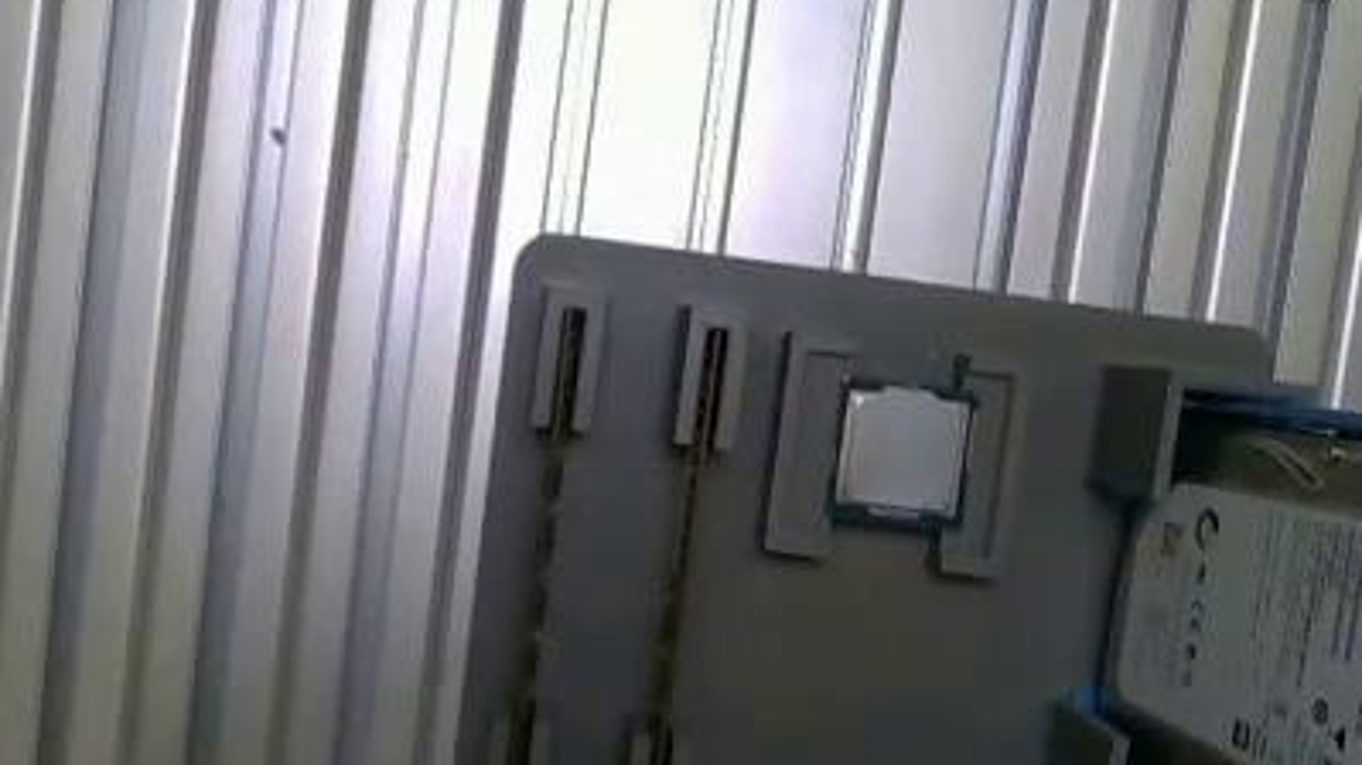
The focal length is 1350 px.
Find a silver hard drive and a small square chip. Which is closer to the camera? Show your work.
Silver hard drive: at (1346, 654), depth ≈ 26.5 cm
Small square chip: at (892, 455), depth ≈ 34.6 cm
Compare the depths: 26.5 < 34.6
Closer: silver hard drive
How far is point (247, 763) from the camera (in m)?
0.363
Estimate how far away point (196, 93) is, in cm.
35.2
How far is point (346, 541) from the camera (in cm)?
36.0
